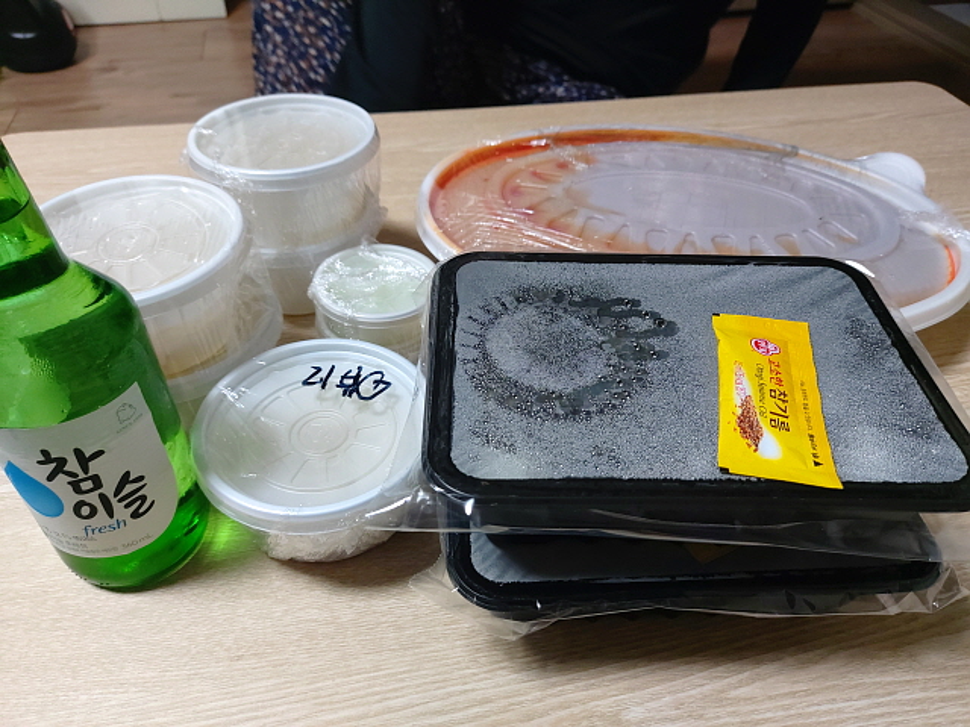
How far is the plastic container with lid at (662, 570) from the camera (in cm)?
33.7
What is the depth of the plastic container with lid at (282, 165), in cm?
43.0
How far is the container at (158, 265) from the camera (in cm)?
35.1
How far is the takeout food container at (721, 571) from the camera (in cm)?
33.7
